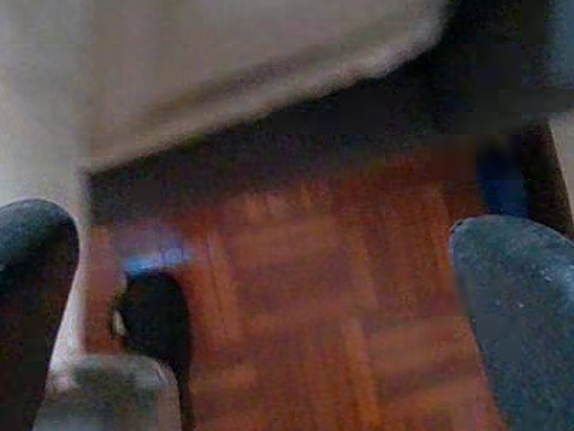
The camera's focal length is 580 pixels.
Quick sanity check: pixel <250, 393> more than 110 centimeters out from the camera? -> no
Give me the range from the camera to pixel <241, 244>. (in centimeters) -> 71.3 centimeters
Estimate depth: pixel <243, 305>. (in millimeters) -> 713 millimeters
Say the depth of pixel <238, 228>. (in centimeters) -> 71.3 centimeters
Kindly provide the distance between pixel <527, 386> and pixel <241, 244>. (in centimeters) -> 63.8 centimeters
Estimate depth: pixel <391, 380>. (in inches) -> 29.0 inches
